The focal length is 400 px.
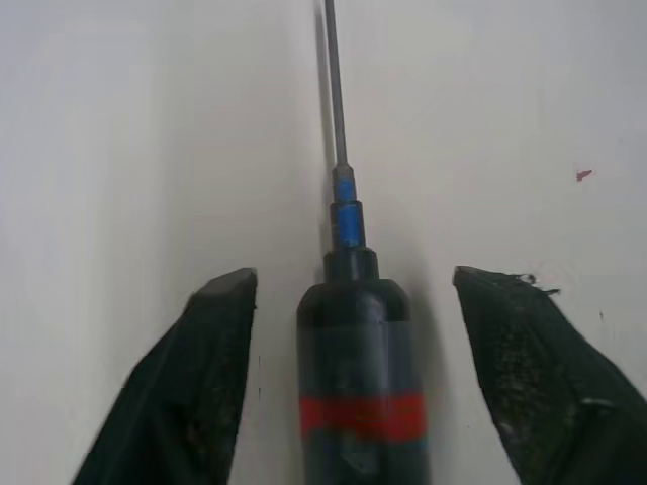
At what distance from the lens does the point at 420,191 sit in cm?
12.1

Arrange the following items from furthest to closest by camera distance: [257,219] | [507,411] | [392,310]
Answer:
[257,219]
[392,310]
[507,411]

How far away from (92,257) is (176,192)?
33 millimetres

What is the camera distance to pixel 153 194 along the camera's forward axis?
12.6cm

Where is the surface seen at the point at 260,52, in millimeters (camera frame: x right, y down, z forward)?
(-22, -66, 134)

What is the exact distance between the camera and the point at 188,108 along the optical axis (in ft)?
0.430

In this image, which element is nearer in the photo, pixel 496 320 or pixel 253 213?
pixel 496 320

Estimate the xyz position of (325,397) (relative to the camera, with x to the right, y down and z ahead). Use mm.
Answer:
(0, 35, 93)

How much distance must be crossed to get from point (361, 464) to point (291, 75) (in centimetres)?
11.4

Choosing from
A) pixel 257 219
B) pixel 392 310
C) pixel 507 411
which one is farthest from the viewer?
pixel 257 219

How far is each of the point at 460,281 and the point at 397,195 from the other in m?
0.033

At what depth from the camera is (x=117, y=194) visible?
0.126 meters

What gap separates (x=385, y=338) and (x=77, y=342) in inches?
3.59

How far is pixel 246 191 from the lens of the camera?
124 mm

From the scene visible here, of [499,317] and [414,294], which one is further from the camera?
[414,294]

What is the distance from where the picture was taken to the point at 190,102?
5.18 inches

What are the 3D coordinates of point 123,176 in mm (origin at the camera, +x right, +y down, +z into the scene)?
(-64, -23, 128)

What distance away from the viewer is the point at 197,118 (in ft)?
0.427

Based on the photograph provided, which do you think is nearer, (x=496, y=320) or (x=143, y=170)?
(x=496, y=320)

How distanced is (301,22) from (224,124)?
45mm

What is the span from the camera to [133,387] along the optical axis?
0.207 ft

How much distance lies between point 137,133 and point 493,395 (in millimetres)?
127

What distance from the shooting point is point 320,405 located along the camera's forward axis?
0.093 metres
